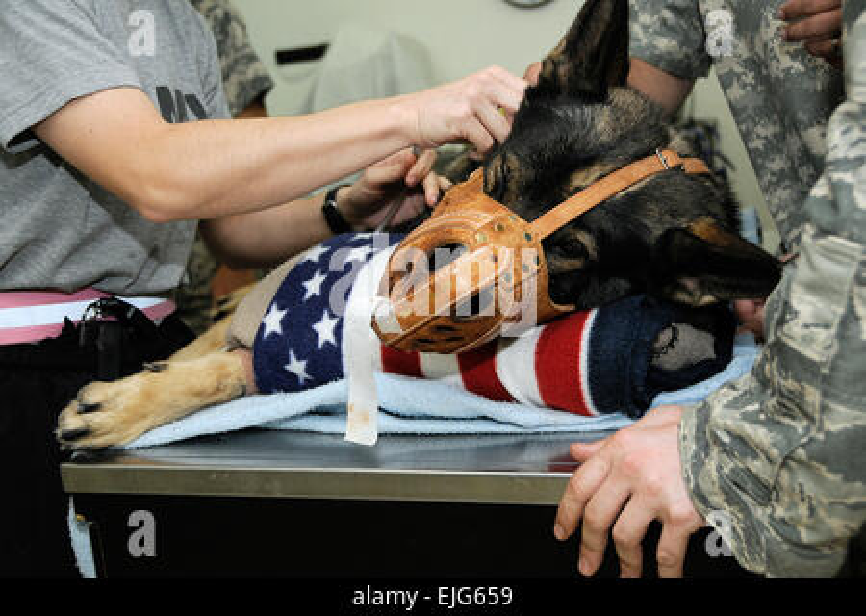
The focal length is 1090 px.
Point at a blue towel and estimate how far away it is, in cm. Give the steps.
Pixel: (416, 410)
Endpoints: (127, 445), (751, 364)
Apparent size = √((751 - 127)² + (445 - 364)²) = 629 px
True size ≈ 68.4 cm
Depth = focal length · true size / apparent size = 1090 · 68.4 / 629 = 118.5 cm
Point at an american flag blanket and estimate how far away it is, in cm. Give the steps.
Pixel: (505, 364)
Endpoints: (262, 322), (724, 364)
Apparent size = √((724 - 262)² + (364 - 322)²) = 464 px
True size ≈ 49.5 cm
Depth = focal length · true size / apparent size = 1090 · 49.5 / 464 = 116.3 cm
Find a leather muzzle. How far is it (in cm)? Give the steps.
Pixel: (485, 266)
Endpoints: (374, 328), (693, 158)
Apparent size = √((693 - 374)² + (328 - 158)²) = 361 px
True size ≈ 36.9 cm
Depth = focal length · true size / apparent size = 1090 · 36.9 / 361 = 111.4 cm
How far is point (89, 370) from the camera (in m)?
1.280
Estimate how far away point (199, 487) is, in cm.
109.3
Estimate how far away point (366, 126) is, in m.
1.126
